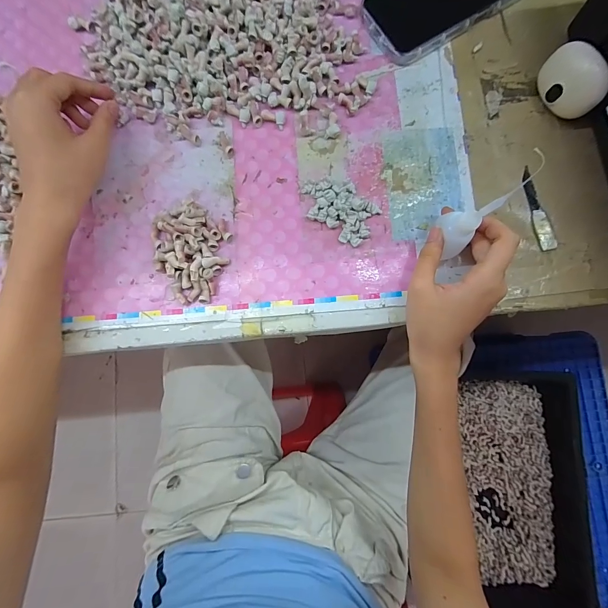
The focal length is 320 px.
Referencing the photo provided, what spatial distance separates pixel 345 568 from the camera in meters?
0.352

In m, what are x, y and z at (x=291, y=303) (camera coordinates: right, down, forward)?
(-0.011, -0.001, 0.287)

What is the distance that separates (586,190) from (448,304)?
18.9 cm

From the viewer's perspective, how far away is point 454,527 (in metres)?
0.283

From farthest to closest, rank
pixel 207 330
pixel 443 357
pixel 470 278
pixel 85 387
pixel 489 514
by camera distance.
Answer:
1. pixel 85 387
2. pixel 489 514
3. pixel 207 330
4. pixel 443 357
5. pixel 470 278

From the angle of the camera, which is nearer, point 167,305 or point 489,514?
point 167,305

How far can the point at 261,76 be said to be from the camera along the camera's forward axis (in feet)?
1.001

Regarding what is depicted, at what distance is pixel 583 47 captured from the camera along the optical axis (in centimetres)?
25.8

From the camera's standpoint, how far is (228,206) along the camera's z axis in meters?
0.300

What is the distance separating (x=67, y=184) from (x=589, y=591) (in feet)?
3.313

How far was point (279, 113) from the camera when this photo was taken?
300 mm

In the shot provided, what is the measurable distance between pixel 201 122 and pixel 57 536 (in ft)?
2.515

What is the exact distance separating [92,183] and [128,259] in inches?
2.68

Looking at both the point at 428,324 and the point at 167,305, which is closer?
the point at 428,324

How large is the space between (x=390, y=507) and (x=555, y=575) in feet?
1.749

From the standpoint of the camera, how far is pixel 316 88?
0.301 meters

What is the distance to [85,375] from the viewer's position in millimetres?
1122

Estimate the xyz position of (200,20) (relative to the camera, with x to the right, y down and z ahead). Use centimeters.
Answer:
(-9.8, -26.9, 30.0)

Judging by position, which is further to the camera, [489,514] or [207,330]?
[489,514]

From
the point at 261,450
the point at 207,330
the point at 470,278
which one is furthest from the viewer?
the point at 261,450

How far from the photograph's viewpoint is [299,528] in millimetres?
375

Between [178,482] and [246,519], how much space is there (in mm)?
98

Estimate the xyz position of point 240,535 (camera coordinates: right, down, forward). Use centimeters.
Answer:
(-7.2, 26.4, 36.2)
